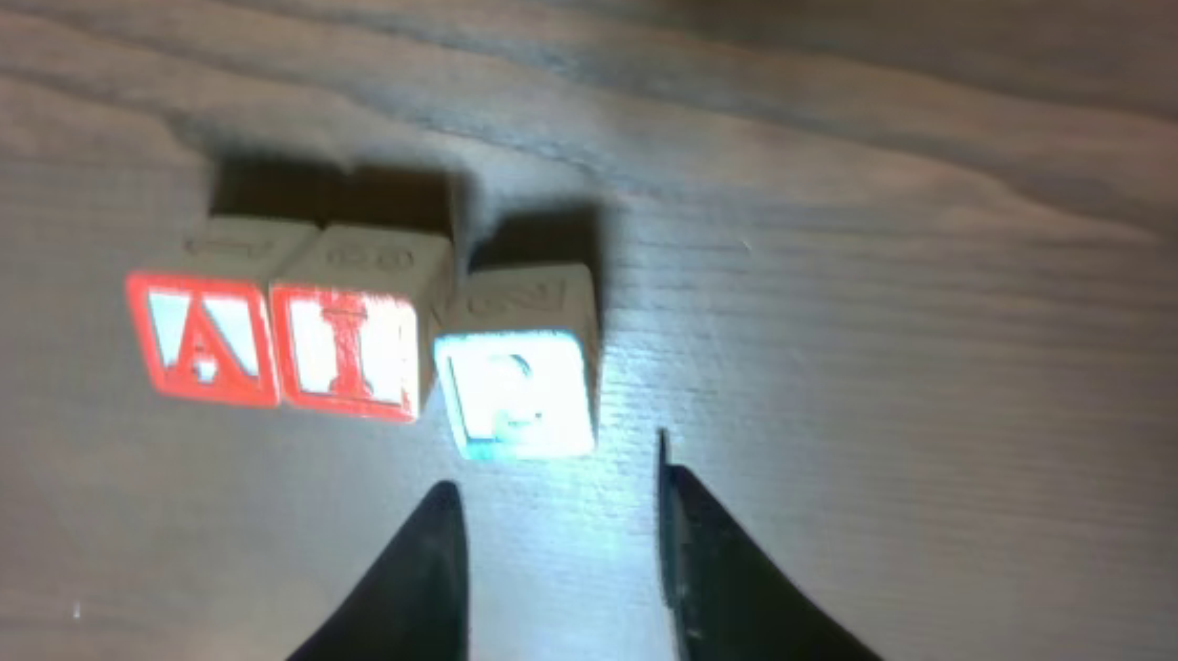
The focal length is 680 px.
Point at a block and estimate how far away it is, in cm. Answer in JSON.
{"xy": [198, 292], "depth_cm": 13.4}
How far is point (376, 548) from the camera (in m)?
0.21
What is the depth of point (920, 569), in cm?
18.4
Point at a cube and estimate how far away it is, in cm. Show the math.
Location: (515, 347)
Opposite edges: (513, 269), (521, 456)
Span in the image = √((521 - 513)² + (456 - 269)²) = 187 px
Real span ≈ 3.9 cm
Depth = focal length × real span / span in the image = 680 × 3.9 / 187 = 14.2 cm
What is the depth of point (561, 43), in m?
0.13
